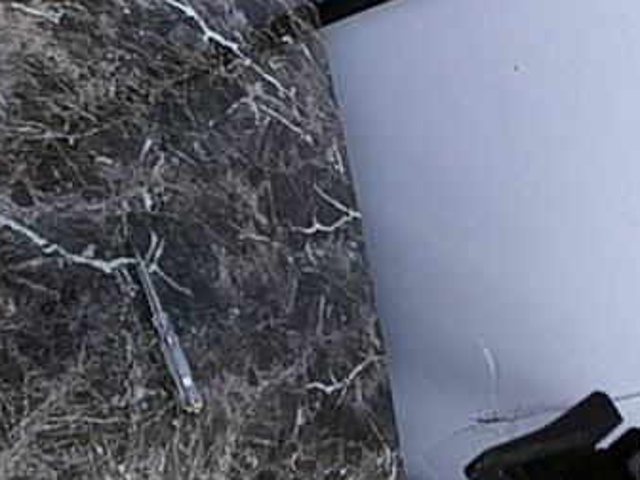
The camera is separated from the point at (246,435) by 50 centimeters.
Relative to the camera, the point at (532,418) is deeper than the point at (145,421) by 36 centimeters.
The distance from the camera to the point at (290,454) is 54 centimeters.
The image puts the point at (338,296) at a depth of 70 centimeters.
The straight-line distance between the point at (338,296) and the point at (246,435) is 23 centimeters.
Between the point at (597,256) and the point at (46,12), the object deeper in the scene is the point at (597,256).
